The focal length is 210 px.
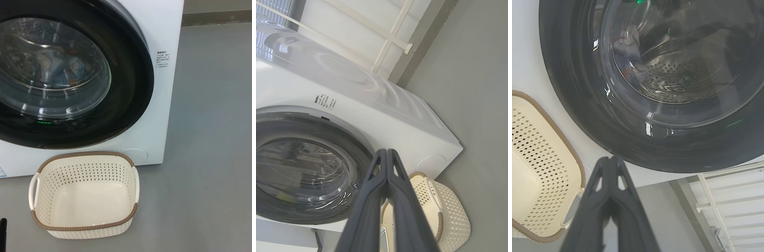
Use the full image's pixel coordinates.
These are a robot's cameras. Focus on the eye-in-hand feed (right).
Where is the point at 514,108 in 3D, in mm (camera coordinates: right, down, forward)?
(-267, -37, 434)

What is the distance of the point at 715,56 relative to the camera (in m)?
0.38

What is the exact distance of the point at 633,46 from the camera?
386mm

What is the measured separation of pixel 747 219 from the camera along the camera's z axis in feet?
5.51

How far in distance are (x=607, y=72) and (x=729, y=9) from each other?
218 mm

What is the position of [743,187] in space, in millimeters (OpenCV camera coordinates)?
(735, 429, 1571)

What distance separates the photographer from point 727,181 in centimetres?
157.1

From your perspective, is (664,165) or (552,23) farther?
(664,165)

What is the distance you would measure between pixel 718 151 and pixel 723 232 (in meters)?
1.68

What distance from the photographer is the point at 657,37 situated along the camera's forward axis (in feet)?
1.23

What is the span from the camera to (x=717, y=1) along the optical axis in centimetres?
33.1

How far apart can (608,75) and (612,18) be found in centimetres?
9.7

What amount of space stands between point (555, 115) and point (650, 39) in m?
0.26

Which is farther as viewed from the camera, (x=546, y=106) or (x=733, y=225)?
(x=733, y=225)

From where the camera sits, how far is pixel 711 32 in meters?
0.36

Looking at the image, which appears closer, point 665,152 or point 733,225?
point 665,152

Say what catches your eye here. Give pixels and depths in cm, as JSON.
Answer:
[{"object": "white railing", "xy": [763, 199], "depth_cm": 156.5}]

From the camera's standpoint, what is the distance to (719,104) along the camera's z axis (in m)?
0.40
